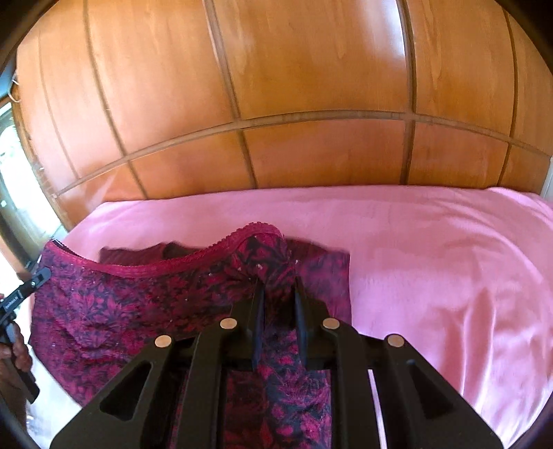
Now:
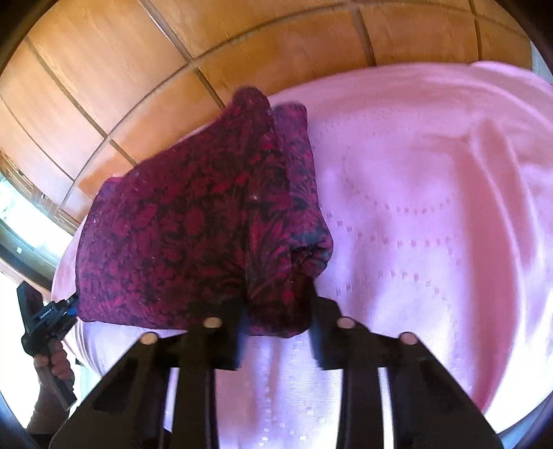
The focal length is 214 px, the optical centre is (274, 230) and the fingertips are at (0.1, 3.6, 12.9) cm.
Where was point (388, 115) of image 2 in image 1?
[412, 281]
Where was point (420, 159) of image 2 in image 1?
[424, 333]
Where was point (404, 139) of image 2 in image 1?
[418, 311]
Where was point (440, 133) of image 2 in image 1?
[444, 306]
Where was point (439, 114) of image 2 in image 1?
[449, 284]
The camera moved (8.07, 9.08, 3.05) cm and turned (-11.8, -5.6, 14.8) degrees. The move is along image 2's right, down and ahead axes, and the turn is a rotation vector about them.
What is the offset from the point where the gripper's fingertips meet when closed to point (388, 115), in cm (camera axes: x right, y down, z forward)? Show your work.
In image 1: (412, 281)
Lens distortion: too large to triangulate
Estimated depth ≈ 18.6 cm
Right of the camera ≈ 12.6 cm
Down from the camera ≈ -12.7 cm
Offset = (right, down, depth) − fingertips = (12.6, -12.7, 18.6) − (0.1, 3.6, 12.9) = (12.5, -16.3, 5.7) cm
Would closing now pinch that exact spot? no
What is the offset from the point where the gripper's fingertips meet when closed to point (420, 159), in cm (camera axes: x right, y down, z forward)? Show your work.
In image 1: (424, 333)
Lens distortion: too large to triangulate
Estimated depth ≈ 14.0 cm
Right of the camera ≈ 12.1 cm
Down from the camera ≈ -5.9 cm
Offset = (right, down, depth) − fingertips = (12.1, -5.9, 14.0) − (0.1, 3.6, 12.9) = (12.0, -9.5, 1.1) cm
Would closing now pinch that exact spot? no
